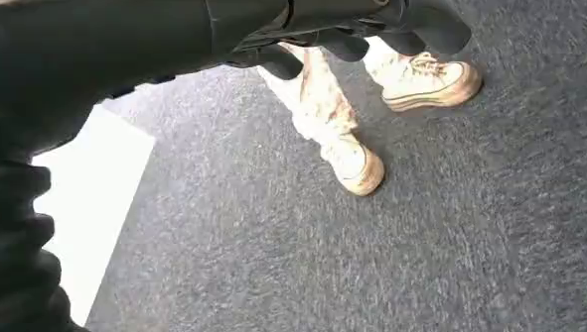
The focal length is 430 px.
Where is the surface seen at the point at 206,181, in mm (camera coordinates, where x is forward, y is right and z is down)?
(1442, -280, 51)

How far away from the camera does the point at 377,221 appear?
830mm

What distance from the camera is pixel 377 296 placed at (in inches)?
29.24

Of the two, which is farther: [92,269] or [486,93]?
[92,269]

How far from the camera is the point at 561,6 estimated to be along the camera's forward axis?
0.764m

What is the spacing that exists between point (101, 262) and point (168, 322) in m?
0.687

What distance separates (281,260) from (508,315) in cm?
51.9

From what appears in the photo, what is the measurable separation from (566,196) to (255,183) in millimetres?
811

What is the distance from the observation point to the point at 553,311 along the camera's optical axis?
0.531m

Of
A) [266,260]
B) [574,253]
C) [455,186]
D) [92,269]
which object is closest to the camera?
[574,253]

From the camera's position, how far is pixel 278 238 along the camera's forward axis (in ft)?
3.357

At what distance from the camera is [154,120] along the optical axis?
2191 mm

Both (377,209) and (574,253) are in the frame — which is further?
(377,209)

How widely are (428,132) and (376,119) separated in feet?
0.545

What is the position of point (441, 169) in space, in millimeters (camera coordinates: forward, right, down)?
(780, 281, 8)

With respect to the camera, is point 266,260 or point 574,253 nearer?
point 574,253

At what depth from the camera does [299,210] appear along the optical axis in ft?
3.360

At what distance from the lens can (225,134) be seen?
5.000ft

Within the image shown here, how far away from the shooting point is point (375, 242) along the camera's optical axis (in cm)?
80.8

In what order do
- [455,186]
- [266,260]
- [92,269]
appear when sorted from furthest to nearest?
[92,269] → [266,260] → [455,186]

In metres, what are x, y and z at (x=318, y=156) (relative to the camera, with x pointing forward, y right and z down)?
(1.085, 0.067, -0.026)

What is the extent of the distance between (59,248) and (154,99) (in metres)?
0.986

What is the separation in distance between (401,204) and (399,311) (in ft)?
0.670
